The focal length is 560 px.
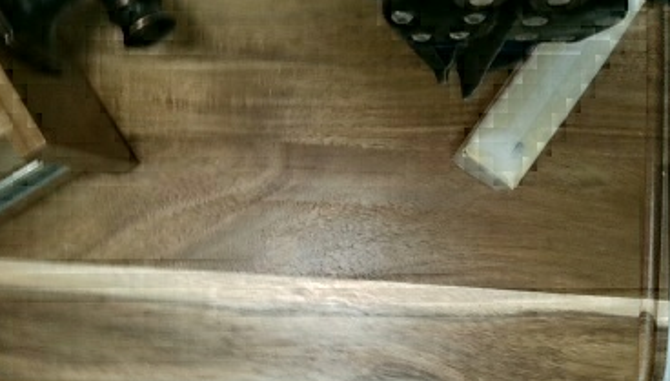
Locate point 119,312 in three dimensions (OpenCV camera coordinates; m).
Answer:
(-0.114, 0.065, 0.303)

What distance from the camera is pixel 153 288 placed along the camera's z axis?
0.30 metres

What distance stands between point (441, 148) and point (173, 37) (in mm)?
159

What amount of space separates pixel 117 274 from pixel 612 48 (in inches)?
11.10

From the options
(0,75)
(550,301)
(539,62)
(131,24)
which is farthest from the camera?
(550,301)

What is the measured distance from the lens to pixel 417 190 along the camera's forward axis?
1.000 ft

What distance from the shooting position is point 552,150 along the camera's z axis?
1.001 ft

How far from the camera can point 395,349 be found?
0.987 feet

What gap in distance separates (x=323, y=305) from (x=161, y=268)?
0.09 m

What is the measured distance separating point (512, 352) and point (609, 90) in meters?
0.15

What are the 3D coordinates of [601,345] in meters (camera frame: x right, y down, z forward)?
(0.142, 0.082, 0.298)

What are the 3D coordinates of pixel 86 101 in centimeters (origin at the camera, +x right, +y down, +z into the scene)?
(-12.4, -4.5, 28.3)

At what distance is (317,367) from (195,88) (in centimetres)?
16.4

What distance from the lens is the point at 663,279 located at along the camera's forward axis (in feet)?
0.98

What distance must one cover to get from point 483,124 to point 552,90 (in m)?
0.04

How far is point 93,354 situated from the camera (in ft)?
0.99

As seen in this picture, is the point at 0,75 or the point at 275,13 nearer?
the point at 0,75

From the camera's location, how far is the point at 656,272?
0.30m

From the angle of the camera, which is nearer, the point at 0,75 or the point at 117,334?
the point at 0,75

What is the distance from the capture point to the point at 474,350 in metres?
0.30

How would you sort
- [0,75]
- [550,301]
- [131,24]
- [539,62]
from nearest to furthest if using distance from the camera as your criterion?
[0,75]
[131,24]
[539,62]
[550,301]

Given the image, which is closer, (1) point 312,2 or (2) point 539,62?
(2) point 539,62

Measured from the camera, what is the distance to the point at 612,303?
29.9cm
